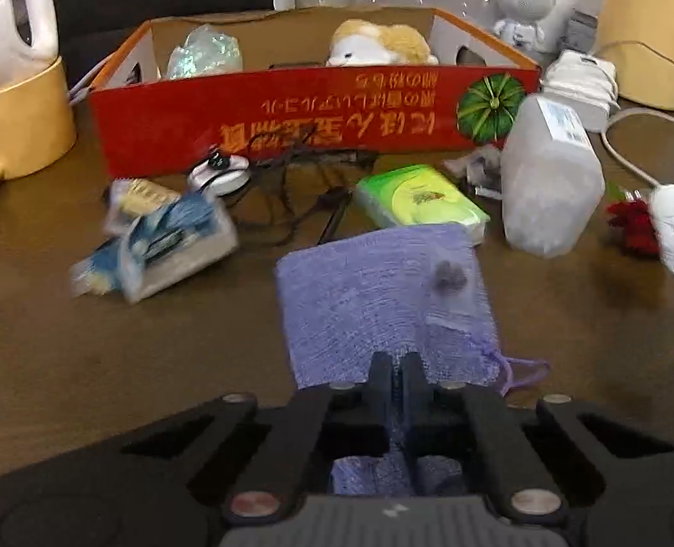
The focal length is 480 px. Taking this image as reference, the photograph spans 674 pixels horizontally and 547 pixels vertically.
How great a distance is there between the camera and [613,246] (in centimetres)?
26.8

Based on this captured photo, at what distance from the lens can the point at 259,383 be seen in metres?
0.198

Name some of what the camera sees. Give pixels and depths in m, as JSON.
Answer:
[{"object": "yellow mug", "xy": [17, 130], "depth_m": 0.307}]

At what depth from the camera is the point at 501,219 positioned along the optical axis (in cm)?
28.5

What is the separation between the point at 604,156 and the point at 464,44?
18.1cm

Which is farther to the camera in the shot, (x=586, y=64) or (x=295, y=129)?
(x=586, y=64)

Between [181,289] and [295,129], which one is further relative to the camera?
[295,129]

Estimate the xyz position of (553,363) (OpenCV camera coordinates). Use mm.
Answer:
(98, 43, 202)

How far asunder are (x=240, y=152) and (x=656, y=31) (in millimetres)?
493

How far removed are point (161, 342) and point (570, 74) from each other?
456 millimetres

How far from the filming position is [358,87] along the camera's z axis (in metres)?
0.307

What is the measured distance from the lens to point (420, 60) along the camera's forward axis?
45.9 cm

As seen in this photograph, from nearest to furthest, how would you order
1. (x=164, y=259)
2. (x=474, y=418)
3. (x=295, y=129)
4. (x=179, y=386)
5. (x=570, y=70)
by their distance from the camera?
1. (x=474, y=418)
2. (x=179, y=386)
3. (x=164, y=259)
4. (x=295, y=129)
5. (x=570, y=70)

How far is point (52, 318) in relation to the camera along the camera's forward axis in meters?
0.222

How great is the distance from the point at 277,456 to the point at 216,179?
0.248 m

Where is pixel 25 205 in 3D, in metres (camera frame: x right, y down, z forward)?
(-0.233, -0.045, 0.300)

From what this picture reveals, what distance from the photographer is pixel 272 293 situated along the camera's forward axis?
0.782ft

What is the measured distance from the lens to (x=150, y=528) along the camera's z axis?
55 millimetres
